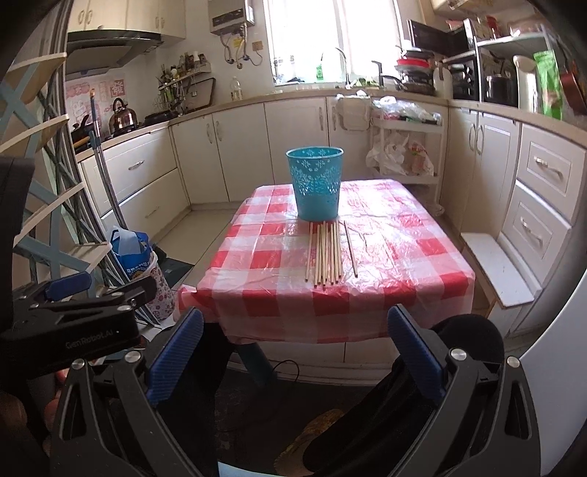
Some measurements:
How much more distant than the spot at (x=335, y=272) is the spot at (x=359, y=73)? About 100.8 cm.
Is distance camera to the spot at (x=261, y=178) smaller than 100 cm? No.
How far is the spot at (x=316, y=169) from where the picture was taken? About 45.6 cm.
Hey, which is nearer the camera, the spot at (x=315, y=191) or the spot at (x=116, y=196)? The spot at (x=315, y=191).
what depth is the spot at (x=372, y=334) at About 36.2 cm.
